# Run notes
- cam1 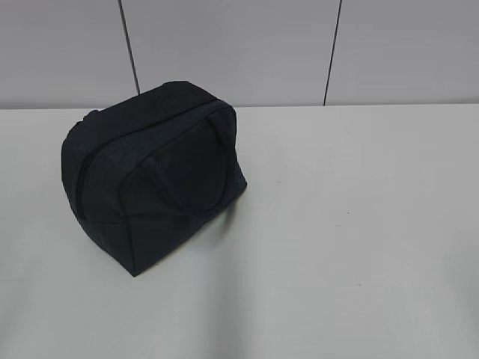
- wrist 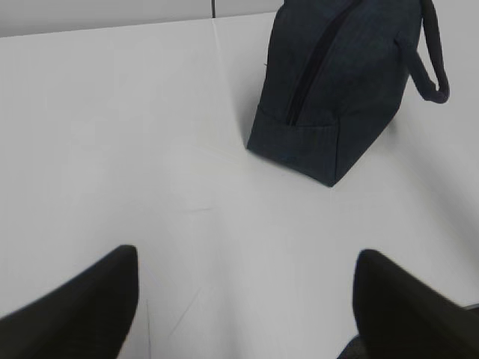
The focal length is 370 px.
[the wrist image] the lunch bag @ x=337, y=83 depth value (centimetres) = 35
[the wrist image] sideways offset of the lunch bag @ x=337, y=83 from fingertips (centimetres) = right 9
